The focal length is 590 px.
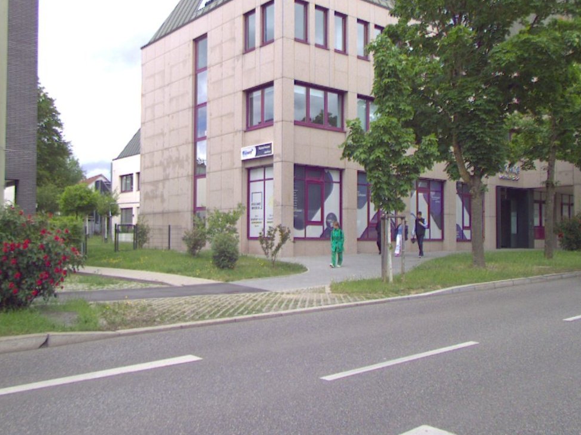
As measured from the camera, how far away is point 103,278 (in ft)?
54.8

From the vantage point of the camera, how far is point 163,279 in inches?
631

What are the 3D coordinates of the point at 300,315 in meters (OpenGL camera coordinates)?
(0.14, -1.50, -9.60)

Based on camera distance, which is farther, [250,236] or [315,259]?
[250,236]

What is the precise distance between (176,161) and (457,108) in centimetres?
1566

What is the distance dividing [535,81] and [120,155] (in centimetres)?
4773

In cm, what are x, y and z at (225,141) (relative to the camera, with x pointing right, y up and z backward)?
(-292, 329, -2647)

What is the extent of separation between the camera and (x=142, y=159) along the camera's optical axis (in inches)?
1276

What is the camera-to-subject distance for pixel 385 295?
12084mm

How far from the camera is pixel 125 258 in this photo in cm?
2305

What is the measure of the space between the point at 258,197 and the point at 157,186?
8.17m

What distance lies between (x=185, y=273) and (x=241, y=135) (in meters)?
9.07

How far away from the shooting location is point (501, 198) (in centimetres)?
3386

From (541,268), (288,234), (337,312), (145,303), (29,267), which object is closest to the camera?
(29,267)

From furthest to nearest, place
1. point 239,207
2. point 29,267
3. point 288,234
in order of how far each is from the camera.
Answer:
1. point 288,234
2. point 239,207
3. point 29,267

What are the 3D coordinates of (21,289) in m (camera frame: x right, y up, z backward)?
(-3.76, -0.97, -7.94)

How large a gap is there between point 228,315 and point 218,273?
871 centimetres

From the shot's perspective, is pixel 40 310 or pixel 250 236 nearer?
pixel 40 310

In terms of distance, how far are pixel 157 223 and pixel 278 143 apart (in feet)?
33.9

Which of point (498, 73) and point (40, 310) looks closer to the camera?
point (40, 310)

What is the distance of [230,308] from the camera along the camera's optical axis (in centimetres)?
1021

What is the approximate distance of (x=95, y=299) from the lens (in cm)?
1099

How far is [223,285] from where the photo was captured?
1501 centimetres
